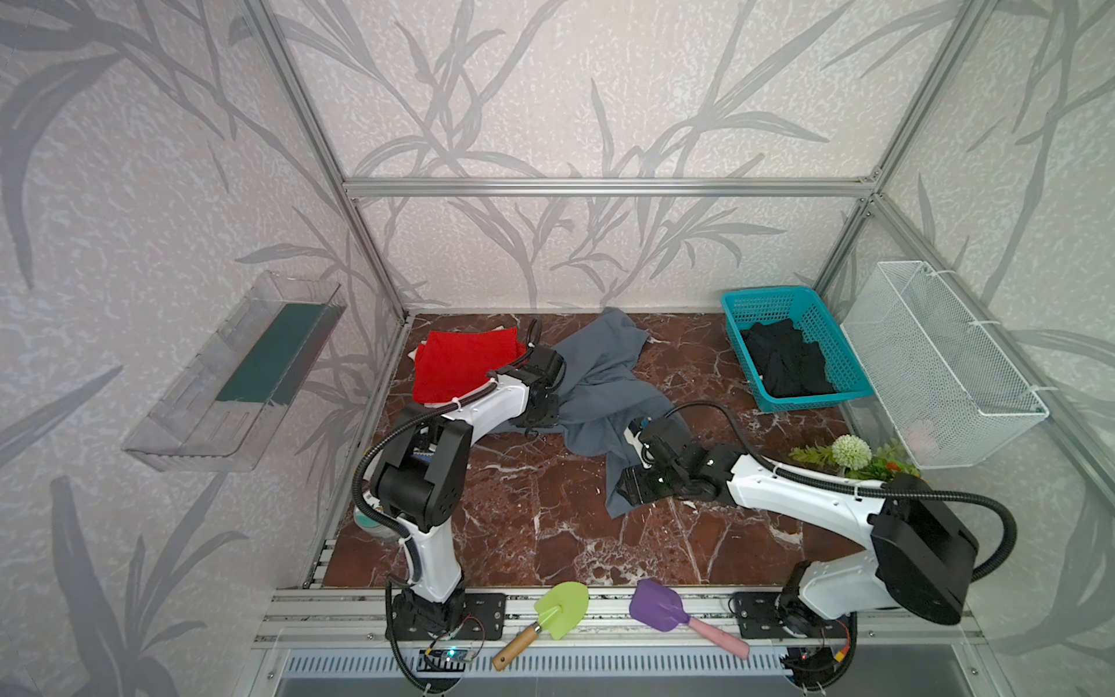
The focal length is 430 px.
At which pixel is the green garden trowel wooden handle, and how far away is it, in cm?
(560, 609), 74.9 cm
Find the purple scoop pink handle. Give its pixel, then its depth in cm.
(656, 605), 75.0 cm
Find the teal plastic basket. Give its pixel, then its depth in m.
(793, 353), 1.108 m
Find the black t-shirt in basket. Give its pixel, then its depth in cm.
(786, 365), 105.1 cm
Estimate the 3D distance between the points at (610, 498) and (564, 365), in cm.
29.5
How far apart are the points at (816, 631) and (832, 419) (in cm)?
47.3
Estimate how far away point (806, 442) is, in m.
0.983
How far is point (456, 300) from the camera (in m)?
1.262
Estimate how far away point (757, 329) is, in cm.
118.4
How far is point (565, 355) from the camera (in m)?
1.126
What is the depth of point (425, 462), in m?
0.524
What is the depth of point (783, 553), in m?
0.826
